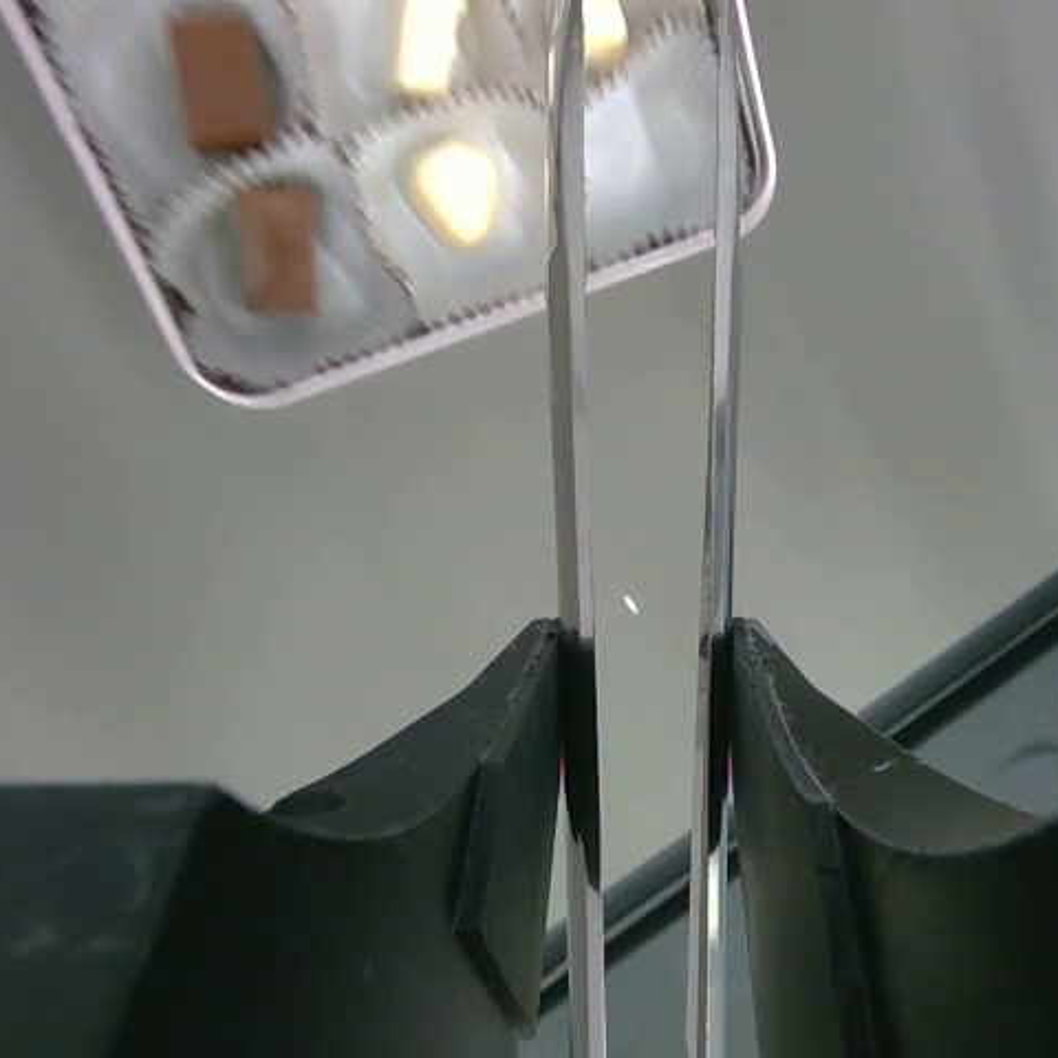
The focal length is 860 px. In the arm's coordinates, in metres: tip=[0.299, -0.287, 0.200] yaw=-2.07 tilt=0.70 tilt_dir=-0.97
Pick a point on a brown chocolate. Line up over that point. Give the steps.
Brown chocolate: at (228, 111)
Where the gripper would land: (473, 466)
Gap right in the picture ≈ -0.067 m
Gap up in the picture ≈ 0.110 m
Picture right, in the arm's axes = (cos(yaw), sin(yaw)) = (cos(-2.07), sin(-2.07)) = (-0.479, -0.878)
Picture up, in the arm's axes = (-sin(yaw), cos(yaw)) = (0.878, -0.479)
Move = gap right · picture right + gap up · picture up = -0.067 · (-0.479, -0.878) + 0.110 · (0.878, -0.479) = (0.129, 0.006) m
New position = tip + move = (0.299, -0.287) + (0.129, 0.006) = (0.428, -0.281) m
Distance to move = √(0.129² + 0.006²) = 0.129 m
Lined up before moving (within 0.02 m)? 0.129 ≥ 0.02, so no
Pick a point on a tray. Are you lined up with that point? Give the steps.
Tray: at (435, 342)
Where the gripper would land: (473, 466)
Gap right in the picture ≈ -0.017 m
Gap up in the picture ≈ 0.046 m
Picture right, in the arm's axes = (cos(yaw), sin(yaw)) = (cos(-2.07), sin(-2.07)) = (-0.479, -0.878)
Picture up, in the arm's axes = (-sin(yaw), cos(yaw)) = (0.878, -0.479)
Move = gap right · picture right + gap up · picture up = -0.017 · (-0.479, -0.878) + 0.046 · (0.878, -0.479) = (0.049, -0.007) m
New position = tip + move = (0.299, -0.287) + (0.049, -0.007) = (0.348, -0.294) m
Distance to move = √(0.049² + (-0.007)²) = 0.049 m
Lined up (within 0.02 m)? 0.049 ≥ 0.02, so no
